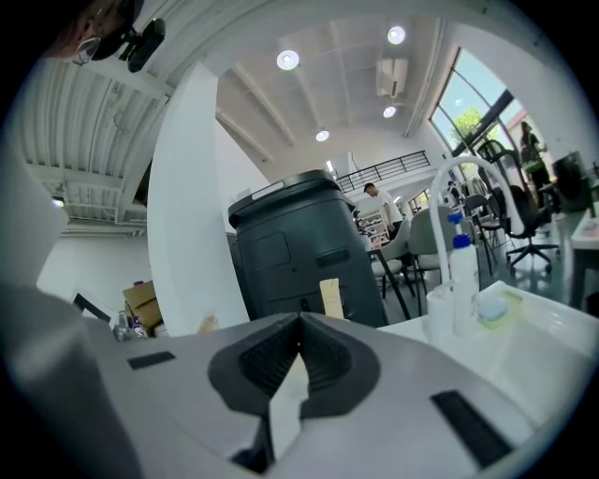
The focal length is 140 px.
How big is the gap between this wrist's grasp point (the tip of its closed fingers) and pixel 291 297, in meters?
0.429

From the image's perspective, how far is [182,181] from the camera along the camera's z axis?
38.6 cm

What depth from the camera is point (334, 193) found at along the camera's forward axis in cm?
53.0

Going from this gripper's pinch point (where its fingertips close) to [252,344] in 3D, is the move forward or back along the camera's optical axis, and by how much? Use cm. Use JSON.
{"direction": "back", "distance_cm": 4.7}

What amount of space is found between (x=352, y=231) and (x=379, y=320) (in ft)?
1.191

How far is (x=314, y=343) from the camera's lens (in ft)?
0.266

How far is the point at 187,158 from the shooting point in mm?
413

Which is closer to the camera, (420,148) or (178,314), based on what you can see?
(178,314)

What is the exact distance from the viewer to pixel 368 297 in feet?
1.543

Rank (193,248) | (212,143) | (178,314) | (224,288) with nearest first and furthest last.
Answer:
(178,314)
(193,248)
(224,288)
(212,143)

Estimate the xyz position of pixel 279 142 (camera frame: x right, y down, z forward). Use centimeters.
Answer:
(-86.6, -395.7, 496.1)

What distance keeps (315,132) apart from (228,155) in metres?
4.385

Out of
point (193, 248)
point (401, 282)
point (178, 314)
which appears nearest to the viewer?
point (178, 314)

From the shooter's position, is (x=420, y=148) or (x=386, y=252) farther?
(x=420, y=148)

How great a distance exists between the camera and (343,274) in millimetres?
477

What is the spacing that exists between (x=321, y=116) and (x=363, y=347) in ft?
20.007

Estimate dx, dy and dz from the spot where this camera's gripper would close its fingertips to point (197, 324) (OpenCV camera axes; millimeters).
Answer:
(-283, 181, 206)

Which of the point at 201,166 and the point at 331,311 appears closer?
the point at 331,311

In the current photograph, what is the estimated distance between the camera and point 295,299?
1.643 ft

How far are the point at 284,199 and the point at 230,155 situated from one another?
2.325 metres

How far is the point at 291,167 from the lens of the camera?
5.482 meters

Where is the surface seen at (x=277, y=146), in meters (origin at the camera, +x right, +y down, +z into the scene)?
(-0.966, -3.907, 5.137)

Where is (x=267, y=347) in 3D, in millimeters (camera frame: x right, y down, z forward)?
(-19, 60, 67)

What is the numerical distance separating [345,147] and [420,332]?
6310mm

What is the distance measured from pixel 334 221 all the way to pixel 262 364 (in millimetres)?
487

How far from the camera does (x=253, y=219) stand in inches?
22.15

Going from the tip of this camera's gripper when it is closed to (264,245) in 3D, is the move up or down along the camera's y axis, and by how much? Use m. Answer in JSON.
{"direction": "up", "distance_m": 0.036}
